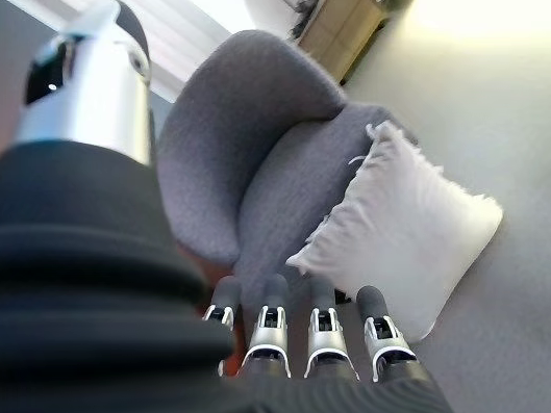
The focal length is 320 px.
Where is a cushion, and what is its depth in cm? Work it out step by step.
Position in the image: (406, 232)
Opposite edges: (345, 197), (464, 272)
Size in the image = √((464 - 345)² + (272 - 197)²) = 141 px
Actual size ≈ 32.6 cm
Distance from the camera = focal length · actual size / size in the image = 320 · 32.6 / 141 = 74.0 cm
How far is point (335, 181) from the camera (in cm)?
82.4
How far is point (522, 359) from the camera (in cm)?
66.3
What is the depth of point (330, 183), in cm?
82.6
